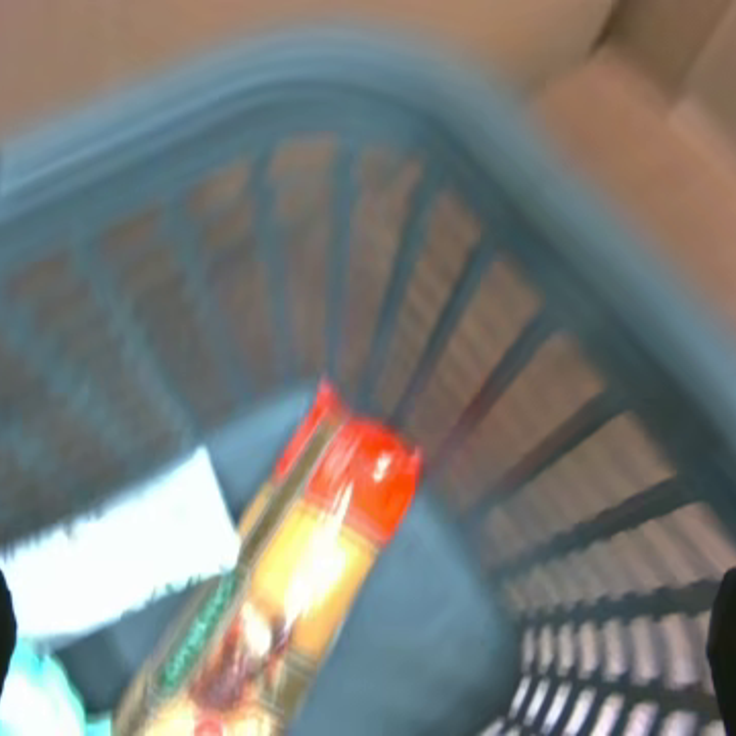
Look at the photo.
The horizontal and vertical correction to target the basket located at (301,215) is 2.1 cm to the left and 0.7 cm up.
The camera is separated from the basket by 28.3 cm.
